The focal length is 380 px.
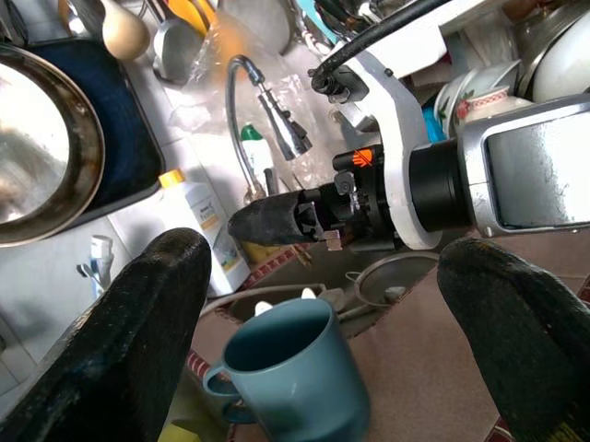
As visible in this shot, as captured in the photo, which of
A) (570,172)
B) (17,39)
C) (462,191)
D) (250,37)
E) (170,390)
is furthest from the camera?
(250,37)

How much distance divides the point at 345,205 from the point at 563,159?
102 millimetres

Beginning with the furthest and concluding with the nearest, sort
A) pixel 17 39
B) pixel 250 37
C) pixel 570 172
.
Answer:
pixel 250 37 → pixel 17 39 → pixel 570 172

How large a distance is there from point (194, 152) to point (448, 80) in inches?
21.50

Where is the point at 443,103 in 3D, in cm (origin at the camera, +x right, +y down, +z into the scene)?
(28.4, -22.3, 71.1)

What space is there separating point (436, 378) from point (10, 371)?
23.28 inches

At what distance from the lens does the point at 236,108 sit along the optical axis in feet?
2.27

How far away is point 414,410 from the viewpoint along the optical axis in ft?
0.85

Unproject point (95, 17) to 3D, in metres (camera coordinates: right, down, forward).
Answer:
(-0.312, -0.315, 0.575)

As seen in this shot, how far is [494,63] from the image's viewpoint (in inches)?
27.70

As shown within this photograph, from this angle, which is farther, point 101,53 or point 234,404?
point 101,53

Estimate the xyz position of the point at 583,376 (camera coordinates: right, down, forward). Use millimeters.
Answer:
(43, 24, 56)

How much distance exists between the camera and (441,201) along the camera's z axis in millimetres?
184

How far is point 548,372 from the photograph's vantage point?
62 millimetres

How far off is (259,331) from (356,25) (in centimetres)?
55.2

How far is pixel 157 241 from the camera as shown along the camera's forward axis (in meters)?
0.09

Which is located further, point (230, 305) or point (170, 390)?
point (230, 305)

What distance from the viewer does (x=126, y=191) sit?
1.963ft

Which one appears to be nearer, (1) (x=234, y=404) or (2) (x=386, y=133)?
(2) (x=386, y=133)

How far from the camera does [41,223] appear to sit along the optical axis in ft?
1.71

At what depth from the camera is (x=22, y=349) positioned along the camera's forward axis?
547 mm

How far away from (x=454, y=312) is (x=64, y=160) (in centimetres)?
55.5

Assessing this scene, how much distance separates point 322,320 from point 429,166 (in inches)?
5.47
